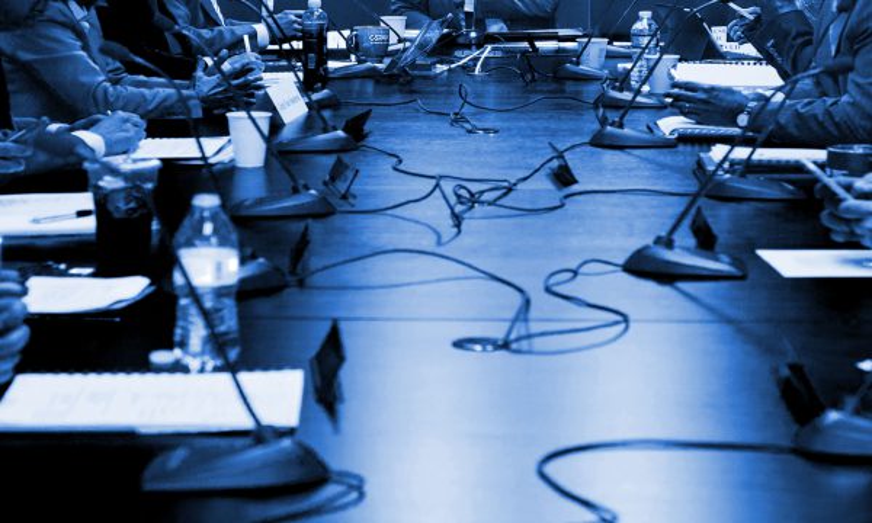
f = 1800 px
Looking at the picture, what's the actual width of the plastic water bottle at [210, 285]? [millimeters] 74 mm
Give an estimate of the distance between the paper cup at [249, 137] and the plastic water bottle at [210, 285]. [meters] 0.987 m
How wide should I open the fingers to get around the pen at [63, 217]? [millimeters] 9 mm
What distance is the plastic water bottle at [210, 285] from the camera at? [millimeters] 2121 mm
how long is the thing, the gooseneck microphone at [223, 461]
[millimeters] 436 mm
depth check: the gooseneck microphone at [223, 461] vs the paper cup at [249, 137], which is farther The paper cup
